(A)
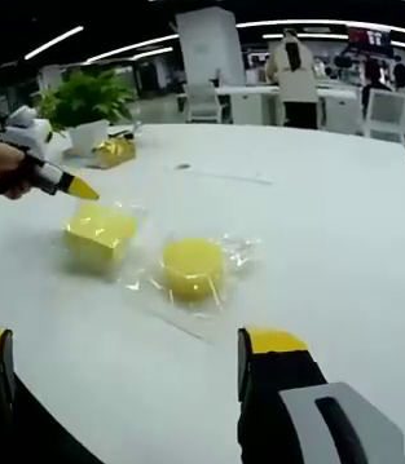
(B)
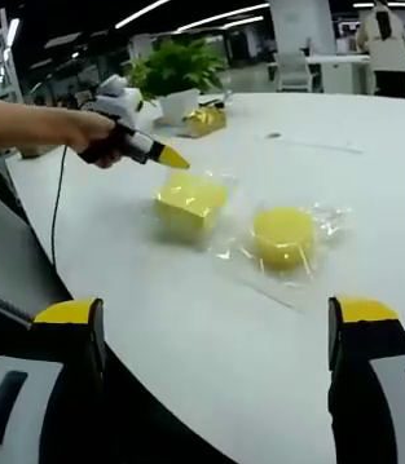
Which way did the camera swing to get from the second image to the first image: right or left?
right
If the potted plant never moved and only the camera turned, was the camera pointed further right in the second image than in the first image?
no
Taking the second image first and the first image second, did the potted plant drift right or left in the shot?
left
